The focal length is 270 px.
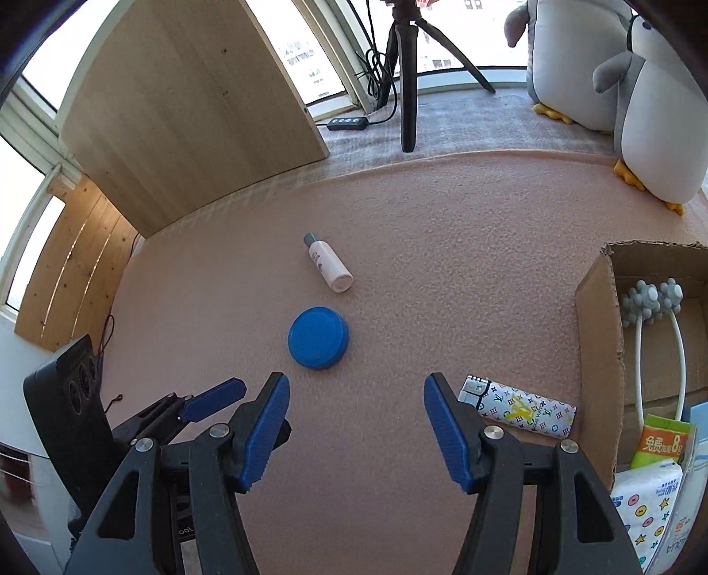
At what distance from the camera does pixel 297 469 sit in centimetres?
18.7

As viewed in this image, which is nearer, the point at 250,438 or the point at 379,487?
the point at 250,438

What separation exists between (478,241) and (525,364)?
0.336 ft

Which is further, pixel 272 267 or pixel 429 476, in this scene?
pixel 272 267

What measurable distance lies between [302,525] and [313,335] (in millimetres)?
161

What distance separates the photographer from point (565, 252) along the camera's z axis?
0.17m

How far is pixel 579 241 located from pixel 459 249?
4.26 inches

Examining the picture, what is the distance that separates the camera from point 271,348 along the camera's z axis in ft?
0.79

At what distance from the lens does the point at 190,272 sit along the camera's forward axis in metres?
0.36

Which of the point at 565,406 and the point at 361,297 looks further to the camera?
the point at 361,297

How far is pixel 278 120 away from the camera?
0.918 feet

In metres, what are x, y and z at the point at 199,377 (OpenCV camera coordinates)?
(-0.176, 0.080, 0.266)

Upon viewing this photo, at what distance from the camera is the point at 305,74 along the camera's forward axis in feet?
1.07

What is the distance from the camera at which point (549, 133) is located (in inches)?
8.27

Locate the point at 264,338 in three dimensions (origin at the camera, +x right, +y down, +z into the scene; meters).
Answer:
(-0.086, 0.029, 0.248)

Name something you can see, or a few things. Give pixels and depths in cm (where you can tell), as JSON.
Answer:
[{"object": "wooden board", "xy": [186, 111], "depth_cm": 25.9}, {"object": "patterned lighter", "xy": [519, 406], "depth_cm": 13.8}, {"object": "ring light tripod", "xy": [405, 75]}, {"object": "round blue compact", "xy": [317, 337], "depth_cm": 20.9}, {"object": "grey cap", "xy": [311, 239], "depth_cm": 24.9}, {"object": "cardboard box", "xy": [598, 305]}]

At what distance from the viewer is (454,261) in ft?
0.66

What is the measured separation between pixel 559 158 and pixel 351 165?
0.24 meters
